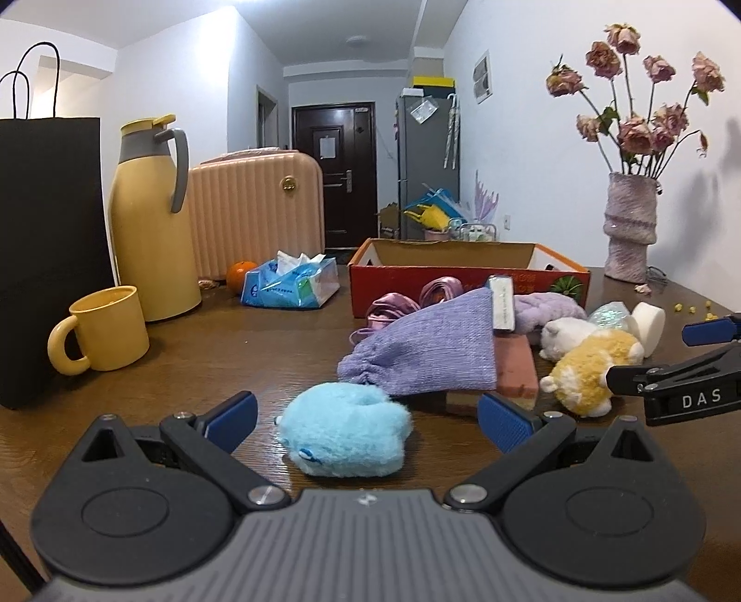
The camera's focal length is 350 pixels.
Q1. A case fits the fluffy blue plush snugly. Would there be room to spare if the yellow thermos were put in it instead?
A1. no

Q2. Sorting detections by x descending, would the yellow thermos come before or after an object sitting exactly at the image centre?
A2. after

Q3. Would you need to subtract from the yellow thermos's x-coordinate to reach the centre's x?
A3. no

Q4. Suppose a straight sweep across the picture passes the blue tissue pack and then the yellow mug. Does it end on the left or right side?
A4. left

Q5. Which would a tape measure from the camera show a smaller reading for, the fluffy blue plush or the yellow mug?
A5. the fluffy blue plush

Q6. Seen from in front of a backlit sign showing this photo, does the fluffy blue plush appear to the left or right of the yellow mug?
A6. right

